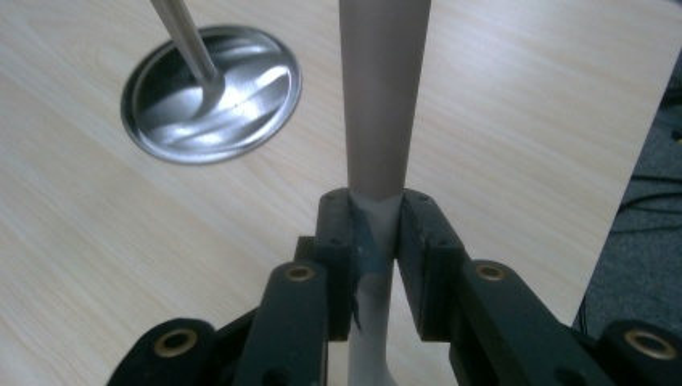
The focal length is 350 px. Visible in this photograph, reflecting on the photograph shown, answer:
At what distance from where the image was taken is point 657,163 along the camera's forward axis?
1.064m

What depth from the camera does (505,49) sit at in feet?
1.033

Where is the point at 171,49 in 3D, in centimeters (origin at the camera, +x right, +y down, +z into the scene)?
(-14.7, -12.5, 30.2)

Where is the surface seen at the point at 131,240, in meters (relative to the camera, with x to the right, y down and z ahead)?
(-0.142, 0.032, 0.235)

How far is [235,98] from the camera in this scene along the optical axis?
11.03 inches

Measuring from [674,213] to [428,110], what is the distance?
3.747 feet

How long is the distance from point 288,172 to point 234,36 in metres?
0.149

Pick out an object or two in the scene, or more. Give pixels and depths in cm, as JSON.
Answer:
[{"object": "spatula", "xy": [383, 97], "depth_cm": 6.7}]

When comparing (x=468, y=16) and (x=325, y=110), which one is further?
(x=468, y=16)

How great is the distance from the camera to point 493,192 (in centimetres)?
25.2

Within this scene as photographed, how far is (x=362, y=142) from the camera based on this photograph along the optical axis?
75mm

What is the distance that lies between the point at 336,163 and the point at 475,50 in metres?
0.171

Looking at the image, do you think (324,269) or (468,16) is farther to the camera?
(468,16)

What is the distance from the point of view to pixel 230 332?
64 millimetres

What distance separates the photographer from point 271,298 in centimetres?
6.2

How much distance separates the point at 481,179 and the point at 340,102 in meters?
0.126

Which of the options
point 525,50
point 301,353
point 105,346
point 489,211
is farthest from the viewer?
point 525,50

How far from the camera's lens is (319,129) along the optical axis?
0.902 ft
